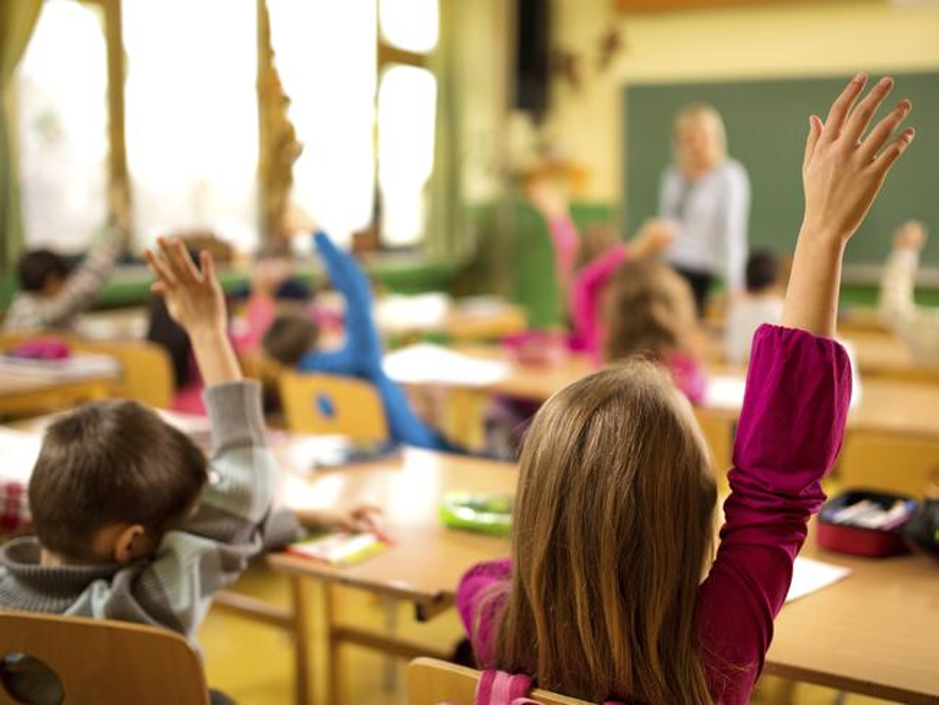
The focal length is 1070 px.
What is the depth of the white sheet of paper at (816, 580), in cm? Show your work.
Edge pixels: (792, 574), (848, 574)
Actual size ≈ 8.0 cm
Apparent size = 848 - 792 = 56 px
Distance = focal length * actual size / apparent size = 1070 * 8.0 / 56 = 152.9 cm
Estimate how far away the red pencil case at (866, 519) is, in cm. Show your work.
Edge pixels: (816, 518), (910, 518)
Actual size ≈ 14.3 cm
Apparent size = 910 - 816 = 94 px
Distance = focal length * actual size / apparent size = 1070 * 14.3 / 94 = 162.8 cm
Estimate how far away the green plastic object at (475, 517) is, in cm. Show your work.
Edge pixels: (438, 511), (511, 517)
Actual size ≈ 12.3 cm
Apparent size = sqrt((511 - 438)^2 + (517 - 511)^2) = 73 px
Distance = focal length * actual size / apparent size = 1070 * 12.3 / 73 = 180.3 cm
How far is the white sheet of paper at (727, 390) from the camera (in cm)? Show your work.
Edge pixels: (704, 392), (744, 392)
Actual size ≈ 11.2 cm
Apparent size = 744 - 704 = 40 px
Distance = focal length * actual size / apparent size = 1070 * 11.2 / 40 = 299.6 cm
